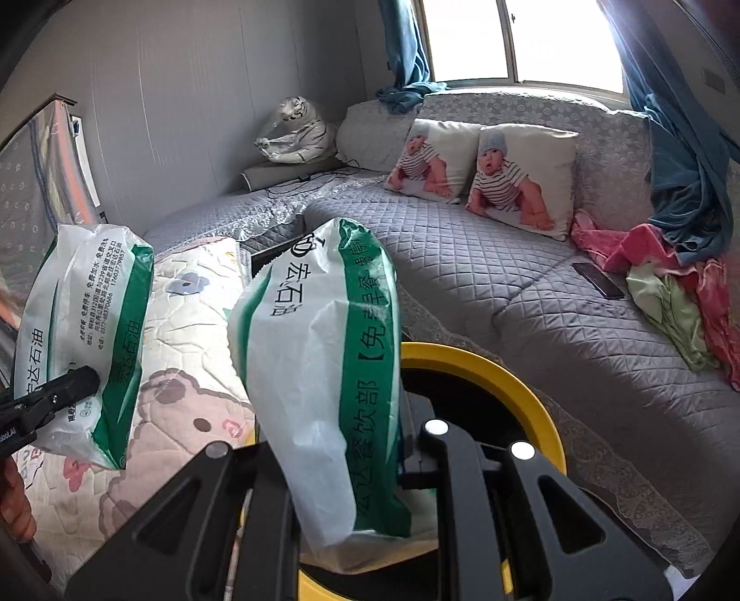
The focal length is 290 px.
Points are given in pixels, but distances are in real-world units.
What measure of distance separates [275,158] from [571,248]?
173.9 cm

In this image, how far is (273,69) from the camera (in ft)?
4.90

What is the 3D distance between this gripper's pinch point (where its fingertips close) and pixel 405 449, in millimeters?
54

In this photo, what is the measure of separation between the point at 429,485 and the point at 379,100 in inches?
77.66

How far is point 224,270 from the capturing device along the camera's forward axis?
1.565 feet

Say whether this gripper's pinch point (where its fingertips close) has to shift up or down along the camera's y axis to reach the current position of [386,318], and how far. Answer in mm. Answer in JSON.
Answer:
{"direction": "up", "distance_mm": 31}

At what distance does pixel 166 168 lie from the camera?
4.757 ft

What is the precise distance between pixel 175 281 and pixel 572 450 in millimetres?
777

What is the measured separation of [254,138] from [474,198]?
1685 millimetres

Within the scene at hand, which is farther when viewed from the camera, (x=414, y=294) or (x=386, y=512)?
(x=414, y=294)

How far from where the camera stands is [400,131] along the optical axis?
4.417 feet

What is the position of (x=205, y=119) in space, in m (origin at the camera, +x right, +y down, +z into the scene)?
(-1.157, -1.264, 1.442)

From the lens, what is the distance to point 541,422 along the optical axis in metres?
0.19

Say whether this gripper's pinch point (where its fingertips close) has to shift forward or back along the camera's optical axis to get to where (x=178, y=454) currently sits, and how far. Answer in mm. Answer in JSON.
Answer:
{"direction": "forward", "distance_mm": 46}

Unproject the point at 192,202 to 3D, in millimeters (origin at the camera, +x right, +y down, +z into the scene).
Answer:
(-1291, -707, 1681)

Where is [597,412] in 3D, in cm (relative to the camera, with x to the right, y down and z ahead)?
(37.8, 18.7, 33.0)

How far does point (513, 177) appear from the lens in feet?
2.48

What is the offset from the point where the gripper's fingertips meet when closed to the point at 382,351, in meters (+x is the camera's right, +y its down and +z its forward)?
(0.003, -0.021, -0.046)

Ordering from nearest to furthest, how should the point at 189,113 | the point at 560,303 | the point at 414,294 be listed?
1. the point at 560,303
2. the point at 414,294
3. the point at 189,113

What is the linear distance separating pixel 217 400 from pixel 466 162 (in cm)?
108.1

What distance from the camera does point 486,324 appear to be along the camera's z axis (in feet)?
1.66

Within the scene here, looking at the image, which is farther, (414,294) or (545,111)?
(545,111)

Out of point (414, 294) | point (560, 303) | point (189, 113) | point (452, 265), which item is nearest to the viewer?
point (560, 303)

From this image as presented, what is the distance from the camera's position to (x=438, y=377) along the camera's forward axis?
0.28 meters

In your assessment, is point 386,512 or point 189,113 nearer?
point 386,512

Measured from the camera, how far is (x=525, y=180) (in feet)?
2.38

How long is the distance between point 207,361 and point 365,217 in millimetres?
718
